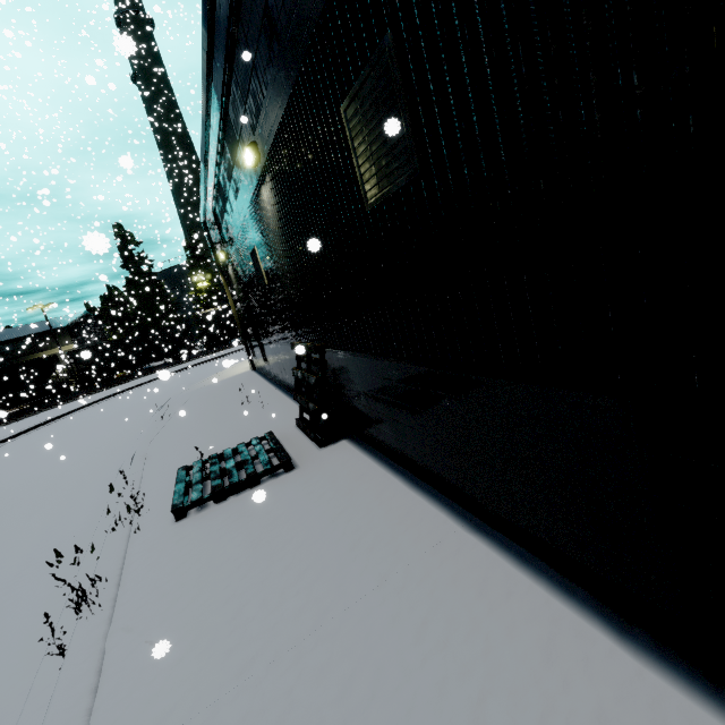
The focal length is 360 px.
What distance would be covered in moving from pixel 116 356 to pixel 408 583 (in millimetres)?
45401

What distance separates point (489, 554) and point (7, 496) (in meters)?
13.2

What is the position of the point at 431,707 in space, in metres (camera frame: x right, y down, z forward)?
(0.44, 2.20, 2.32)

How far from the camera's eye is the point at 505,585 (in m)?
3.00

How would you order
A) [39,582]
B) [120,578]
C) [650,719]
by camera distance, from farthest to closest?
[39,582]
[120,578]
[650,719]

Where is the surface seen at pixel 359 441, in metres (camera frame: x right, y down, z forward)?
(-0.05, 1.45, 6.66)

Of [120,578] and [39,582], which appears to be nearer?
[120,578]

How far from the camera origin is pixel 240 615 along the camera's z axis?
11.3ft

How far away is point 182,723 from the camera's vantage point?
2.63 meters

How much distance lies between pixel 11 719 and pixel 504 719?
14.5 feet

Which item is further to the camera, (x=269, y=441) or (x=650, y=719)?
(x=269, y=441)

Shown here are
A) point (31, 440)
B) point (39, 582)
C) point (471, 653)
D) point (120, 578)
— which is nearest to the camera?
point (471, 653)

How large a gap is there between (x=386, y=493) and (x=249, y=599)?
196 centimetres

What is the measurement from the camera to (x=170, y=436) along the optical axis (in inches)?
420

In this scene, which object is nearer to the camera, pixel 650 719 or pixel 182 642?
pixel 650 719

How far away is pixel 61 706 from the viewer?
2992 millimetres

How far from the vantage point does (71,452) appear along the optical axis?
1330 cm

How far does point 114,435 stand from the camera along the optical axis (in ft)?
46.4

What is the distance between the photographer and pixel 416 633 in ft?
9.26

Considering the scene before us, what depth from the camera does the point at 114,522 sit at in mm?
5723

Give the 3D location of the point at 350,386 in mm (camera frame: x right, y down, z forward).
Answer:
(-204, 419, 6230)

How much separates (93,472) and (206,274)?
4399 centimetres

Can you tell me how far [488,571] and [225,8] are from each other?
27.6ft
